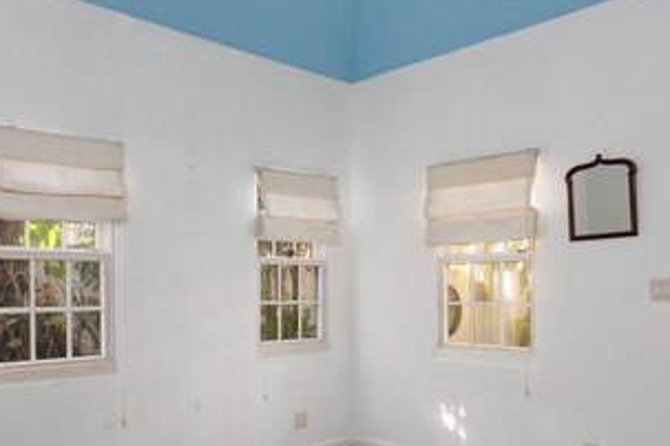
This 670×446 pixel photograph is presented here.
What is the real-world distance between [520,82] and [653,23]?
30.6 inches

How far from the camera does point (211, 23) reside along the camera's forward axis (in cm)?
442

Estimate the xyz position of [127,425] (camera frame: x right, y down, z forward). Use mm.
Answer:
(-1259, 1224, 3837)

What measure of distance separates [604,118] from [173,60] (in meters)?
2.63

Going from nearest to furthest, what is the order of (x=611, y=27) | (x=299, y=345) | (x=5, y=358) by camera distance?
(x=5, y=358)
(x=611, y=27)
(x=299, y=345)

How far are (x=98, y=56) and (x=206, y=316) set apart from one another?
1752 mm

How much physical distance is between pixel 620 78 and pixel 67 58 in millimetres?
3162

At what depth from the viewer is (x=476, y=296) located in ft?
15.6

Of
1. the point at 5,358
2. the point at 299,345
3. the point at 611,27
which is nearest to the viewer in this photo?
the point at 5,358

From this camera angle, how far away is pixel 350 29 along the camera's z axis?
5179 millimetres

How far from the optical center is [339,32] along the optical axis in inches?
201

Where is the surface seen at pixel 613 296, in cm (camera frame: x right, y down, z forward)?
(159, 44, 407)

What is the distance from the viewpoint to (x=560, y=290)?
4280mm

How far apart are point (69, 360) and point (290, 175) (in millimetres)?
2079

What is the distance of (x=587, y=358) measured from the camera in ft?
13.6

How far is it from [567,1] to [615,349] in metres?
2.07

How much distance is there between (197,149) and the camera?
14.5 feet

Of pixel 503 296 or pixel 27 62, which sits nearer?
pixel 27 62

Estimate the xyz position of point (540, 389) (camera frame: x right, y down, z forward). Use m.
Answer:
(1.27, 1.06, 4.31)

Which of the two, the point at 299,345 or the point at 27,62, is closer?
the point at 27,62

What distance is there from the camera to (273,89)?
4925 millimetres

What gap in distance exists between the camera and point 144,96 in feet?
13.6
